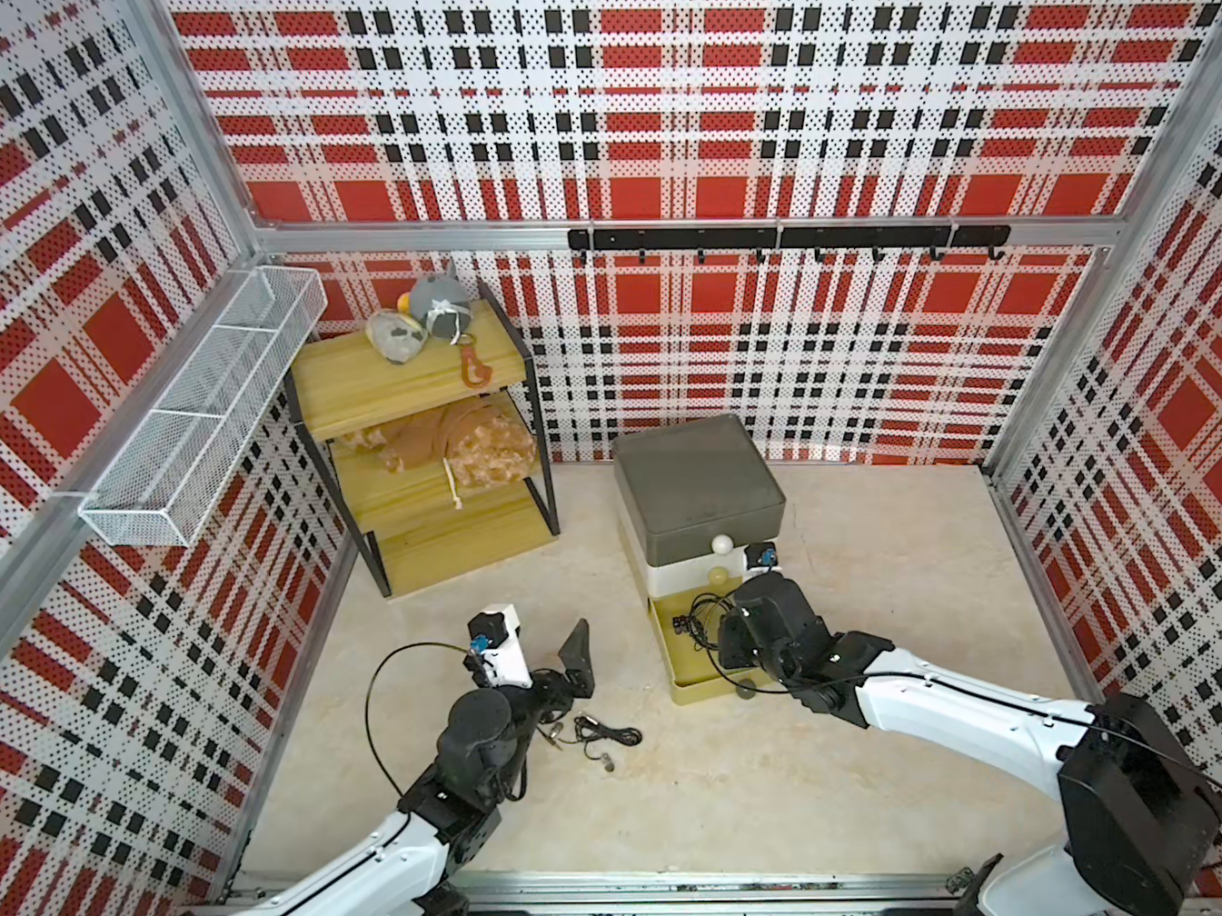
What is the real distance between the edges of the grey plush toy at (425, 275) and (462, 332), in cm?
9.0
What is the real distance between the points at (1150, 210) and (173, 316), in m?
1.234
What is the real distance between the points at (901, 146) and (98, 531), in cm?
99.4
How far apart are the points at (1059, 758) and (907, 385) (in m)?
0.831
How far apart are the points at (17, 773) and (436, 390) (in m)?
0.555
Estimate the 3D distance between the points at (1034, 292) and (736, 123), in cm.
52.4
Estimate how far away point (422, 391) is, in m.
0.856
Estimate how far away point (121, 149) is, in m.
0.712
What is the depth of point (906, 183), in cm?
88.1
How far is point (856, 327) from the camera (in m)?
1.068
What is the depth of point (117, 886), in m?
0.695
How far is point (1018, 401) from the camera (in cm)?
116.5
